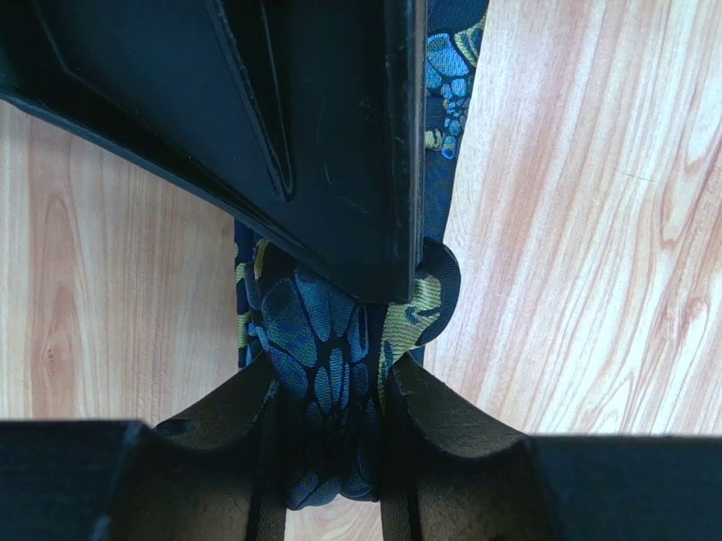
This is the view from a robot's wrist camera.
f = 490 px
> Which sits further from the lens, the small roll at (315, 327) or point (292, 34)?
small roll at (315, 327)
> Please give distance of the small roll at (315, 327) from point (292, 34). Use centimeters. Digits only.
5.7
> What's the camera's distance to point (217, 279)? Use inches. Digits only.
6.0
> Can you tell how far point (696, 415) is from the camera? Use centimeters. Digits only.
18.1
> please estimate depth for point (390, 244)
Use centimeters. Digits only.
8.8
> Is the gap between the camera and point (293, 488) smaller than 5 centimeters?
No
